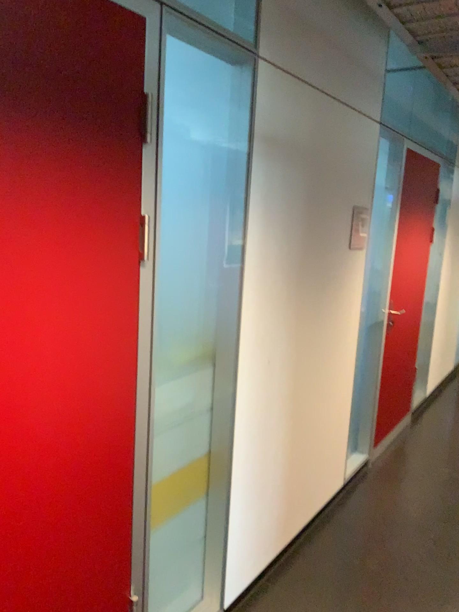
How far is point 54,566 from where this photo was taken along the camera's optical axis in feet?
4.19

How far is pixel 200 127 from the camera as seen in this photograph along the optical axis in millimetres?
1757

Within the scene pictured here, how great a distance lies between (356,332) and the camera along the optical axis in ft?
9.64

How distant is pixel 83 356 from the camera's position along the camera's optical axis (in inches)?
49.8

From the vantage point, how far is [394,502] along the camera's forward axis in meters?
3.00

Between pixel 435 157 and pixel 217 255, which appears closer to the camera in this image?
pixel 217 255

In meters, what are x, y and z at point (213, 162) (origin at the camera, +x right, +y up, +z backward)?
(-0.06, 0.49, -1.82)

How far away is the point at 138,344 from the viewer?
1423 mm

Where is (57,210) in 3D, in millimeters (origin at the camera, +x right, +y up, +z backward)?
(-380, 197, -1131)

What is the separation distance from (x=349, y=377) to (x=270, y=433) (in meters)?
0.90

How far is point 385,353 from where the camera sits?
11.6 ft

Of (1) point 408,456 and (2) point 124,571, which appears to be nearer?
(2) point 124,571

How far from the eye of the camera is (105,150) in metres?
1.22

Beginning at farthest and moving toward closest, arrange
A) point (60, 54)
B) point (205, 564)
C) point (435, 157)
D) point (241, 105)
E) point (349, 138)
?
point (435, 157)
point (349, 138)
point (205, 564)
point (241, 105)
point (60, 54)

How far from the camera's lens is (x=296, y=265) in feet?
7.11

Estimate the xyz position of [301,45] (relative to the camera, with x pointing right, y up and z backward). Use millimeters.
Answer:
(278, 972, -1951)

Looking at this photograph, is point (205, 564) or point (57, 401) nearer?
point (57, 401)

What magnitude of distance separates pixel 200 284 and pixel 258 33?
34.5 inches

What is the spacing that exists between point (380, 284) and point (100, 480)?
2362 millimetres

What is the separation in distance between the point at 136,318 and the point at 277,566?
1655mm

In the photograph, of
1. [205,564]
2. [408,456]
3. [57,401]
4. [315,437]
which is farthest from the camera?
[408,456]

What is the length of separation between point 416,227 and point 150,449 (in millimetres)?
2891

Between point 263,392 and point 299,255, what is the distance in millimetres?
595
